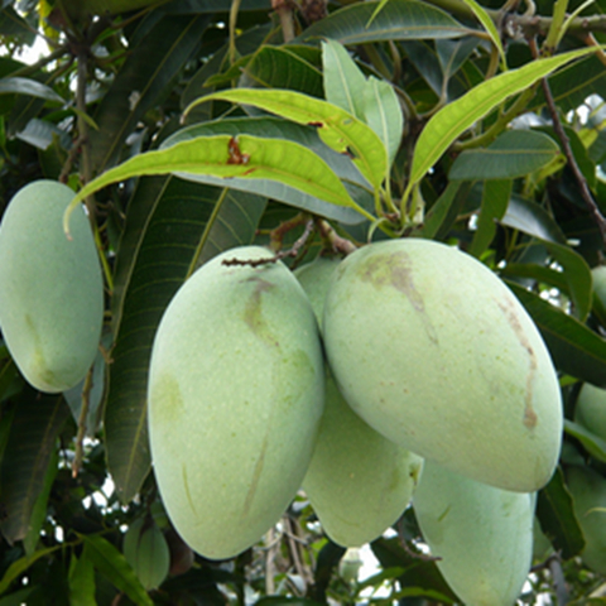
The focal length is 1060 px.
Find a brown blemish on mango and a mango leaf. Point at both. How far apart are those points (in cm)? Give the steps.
Brown blemish on mango: pixel (530, 356), depth: about 40.2 cm
Mango leaf: pixel (150, 288), depth: about 56.7 cm
Gap across the image: about 17.1 cm
Depth gap = 56.7 - 40.2 = 16.5 cm
Straight-line distance = sqrt(gap across the image^2 + depth gap^2) = sqrt(17.1^2 + 16.5^2) = 23.8 cm
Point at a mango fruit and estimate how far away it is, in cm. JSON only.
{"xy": [234, 400], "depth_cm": 39.7}
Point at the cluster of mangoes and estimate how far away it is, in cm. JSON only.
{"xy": [356, 405], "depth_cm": 41.8}
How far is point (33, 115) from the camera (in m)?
0.779
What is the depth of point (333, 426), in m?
0.456
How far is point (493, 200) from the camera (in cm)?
65.8
